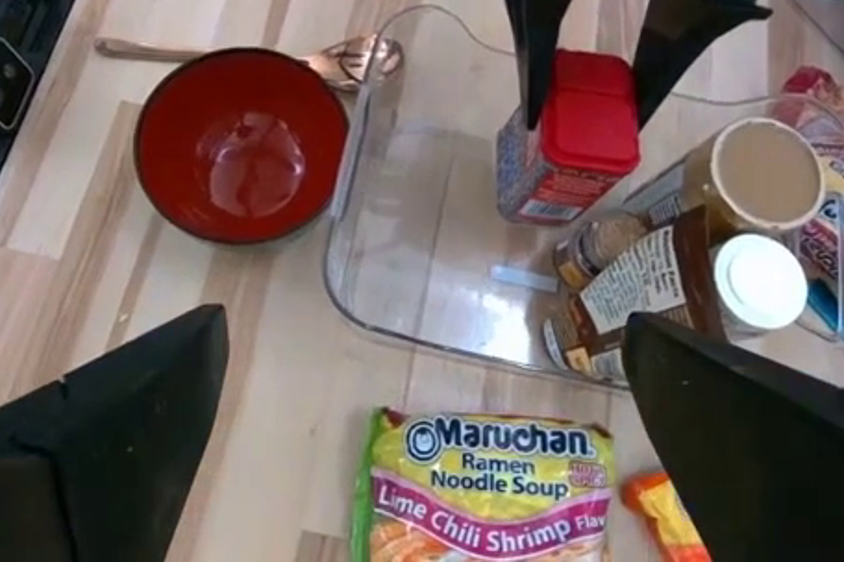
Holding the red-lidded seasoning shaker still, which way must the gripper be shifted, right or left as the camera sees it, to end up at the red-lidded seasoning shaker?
right
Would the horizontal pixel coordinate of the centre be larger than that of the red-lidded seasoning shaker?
no
